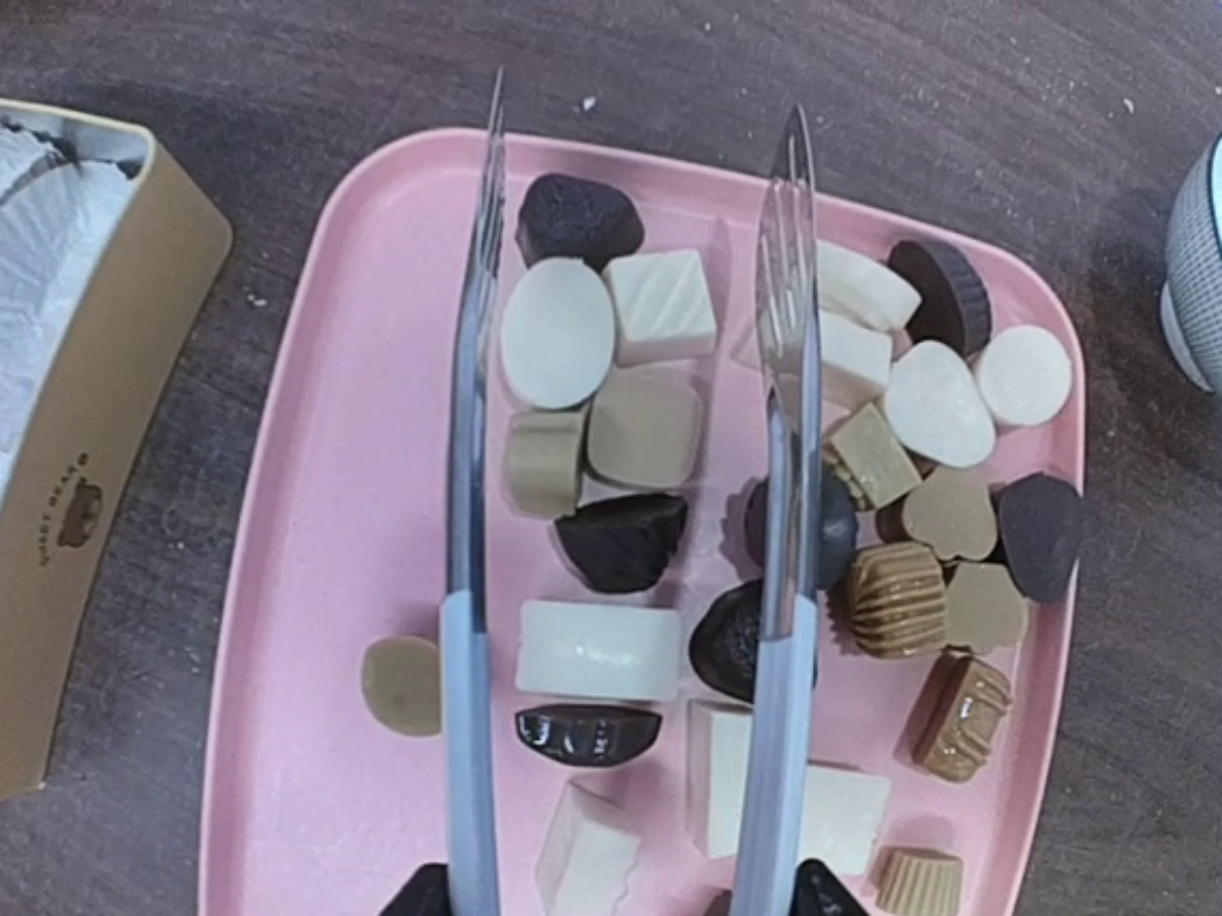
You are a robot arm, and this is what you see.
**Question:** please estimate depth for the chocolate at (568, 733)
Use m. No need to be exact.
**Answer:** Close to 0.16 m.

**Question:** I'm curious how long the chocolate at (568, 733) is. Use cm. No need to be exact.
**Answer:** 3 cm, roughly.

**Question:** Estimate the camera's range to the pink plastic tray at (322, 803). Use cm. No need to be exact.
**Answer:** About 17 cm from the camera.

